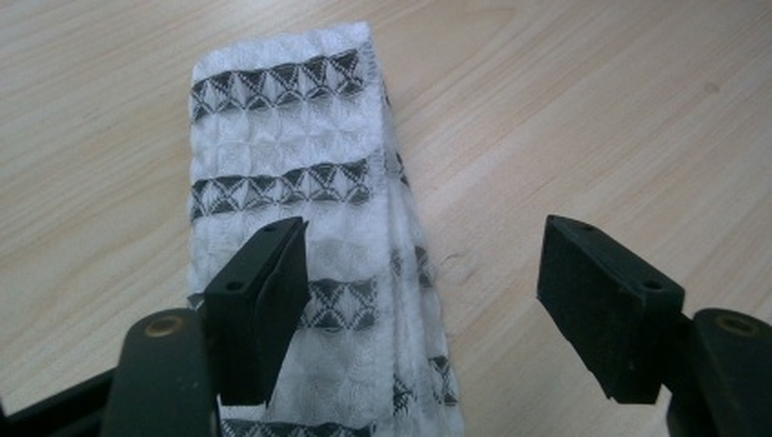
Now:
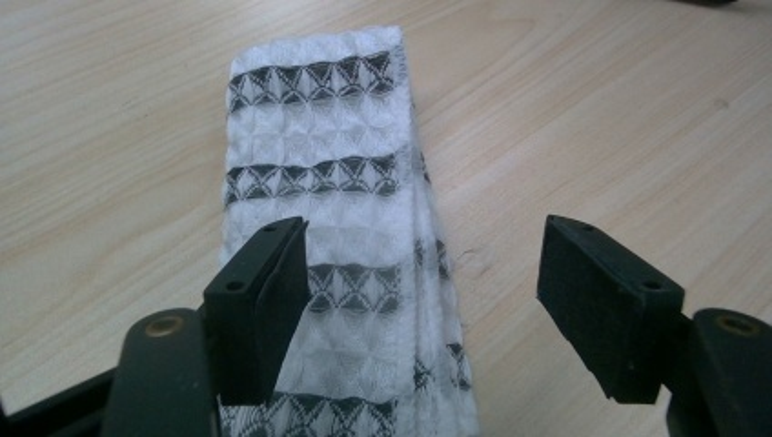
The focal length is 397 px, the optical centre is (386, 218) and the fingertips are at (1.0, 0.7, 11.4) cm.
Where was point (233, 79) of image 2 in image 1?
[195, 86]
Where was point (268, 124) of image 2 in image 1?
[233, 133]
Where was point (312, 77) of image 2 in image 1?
[277, 80]
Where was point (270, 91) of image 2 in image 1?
[233, 98]
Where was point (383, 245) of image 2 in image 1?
[357, 257]
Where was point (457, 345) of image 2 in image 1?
[442, 357]
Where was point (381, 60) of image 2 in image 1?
[349, 59]
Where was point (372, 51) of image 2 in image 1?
[339, 50]
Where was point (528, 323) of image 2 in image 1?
[517, 329]
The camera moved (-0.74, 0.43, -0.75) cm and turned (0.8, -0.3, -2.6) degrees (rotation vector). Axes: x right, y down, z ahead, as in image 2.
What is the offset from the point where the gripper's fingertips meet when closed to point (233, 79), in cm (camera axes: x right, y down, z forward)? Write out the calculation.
In image 1: (195, 86)
Lens distortion: small
Corrected for the turn = (195, 86) rotated by (-0.8, 0.3, 2.6) degrees = (204, 84)
Shift in x = 204 - 233 = -29 px
Pixels from centre = 204 - 386 = -182 px
Depth = (focal length * move right - pixels from centre * move ahead) / shift = (397 * (-0.74) - (-182) * (-0.75)) / (-29) = (-293.78 - 136.5) / (-29) = -430.28 / (-29) = 14.8 cm
Right of the camera = (x - centre x) * depth / focal length = (233 - 386) * 14.8 / 397 = -5.7 cm
Down from the camera = (y - centre y) * depth / focal length = (79 - 218) * 14.8 / 397 = -5.2 cm
Offset = (right, down, depth) - fingertips = (-5.7, -5.2, 14.8) - (1.0, 0.7, 11.4) = (-6.7, -5.9, 3.4) cm
Between the fingers? no
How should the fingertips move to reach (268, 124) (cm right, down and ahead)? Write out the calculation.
In image 1: (233, 133)
Lens distortion: small
Corrected for the turn = (233, 133) rotated by (-0.8, 0.3, 2.6) degrees = (240, 132)
Shift in x = 240 - 268 = -28 px
Pixels from centre = 240 - 386 = -146 px
Depth = (focal length * move right - pixels from centre * move ahead) / shift = (397 * (-0.74) - (-146) * (-0.75)) / (-28) = (-293.78 - 109.5) / (-28) = -403.28 / (-28) = 14.4 cm
Right of the camera = (x - centre x) * depth / focal length = (268 - 386) * 14.4 / 397 = -4.3 cm
Down from the camera = (y - centre y) * depth / focal length = (124 - 218) * 14.4 / 397 = -3.4 cm
Offset = (right, down, depth) - fingertips = (-4.3, -3.4, 14.4) - (1.0, 0.7, 11.4) = (-5.3, -4.1, 3.0) cm
Between the fingers? no
